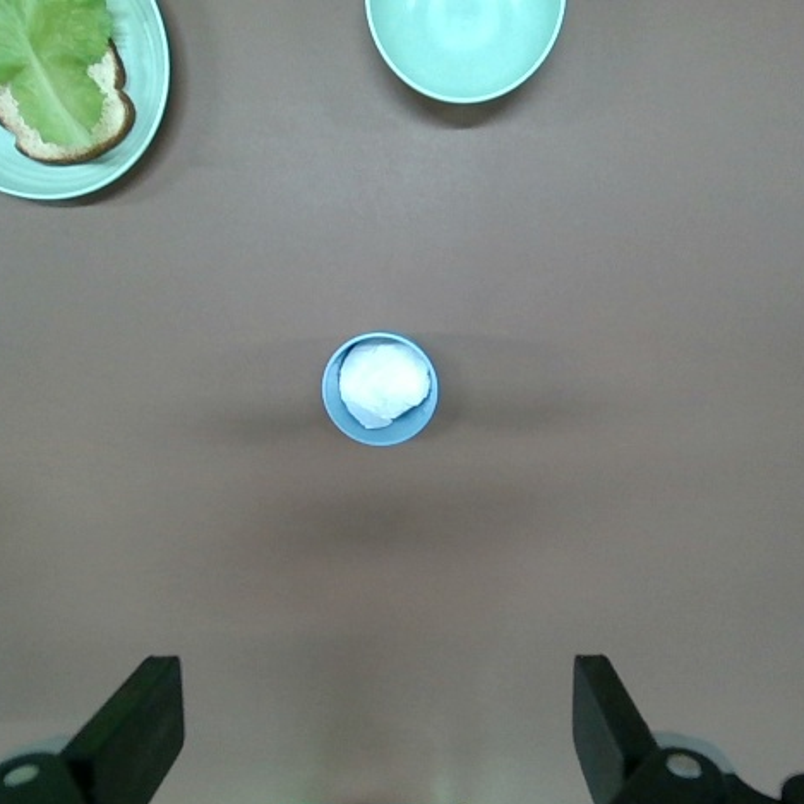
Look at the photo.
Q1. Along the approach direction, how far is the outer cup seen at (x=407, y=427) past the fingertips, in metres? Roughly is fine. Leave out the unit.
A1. 0.33

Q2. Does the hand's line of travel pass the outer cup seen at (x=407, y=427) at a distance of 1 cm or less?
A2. No.

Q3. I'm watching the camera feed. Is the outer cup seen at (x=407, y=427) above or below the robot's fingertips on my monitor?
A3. Above.

